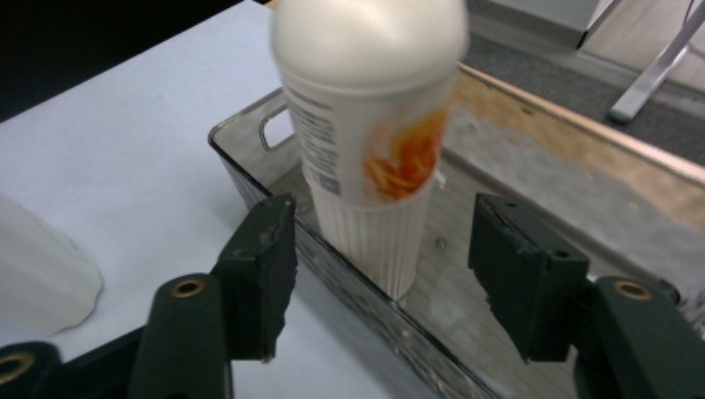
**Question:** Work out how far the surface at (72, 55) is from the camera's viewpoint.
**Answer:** About 46.1 centimeters.

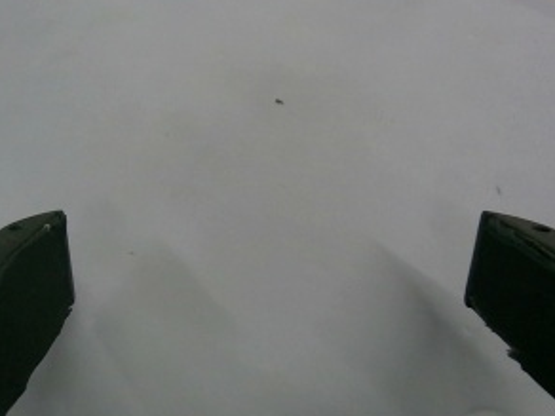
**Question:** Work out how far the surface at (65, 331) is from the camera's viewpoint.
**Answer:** About 9.8 centimeters.

